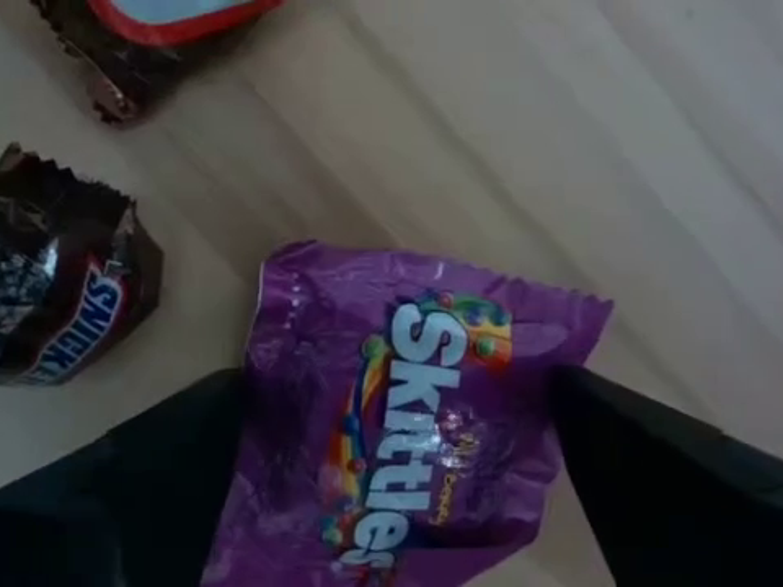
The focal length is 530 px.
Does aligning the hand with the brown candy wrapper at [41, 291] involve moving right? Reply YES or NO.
NO
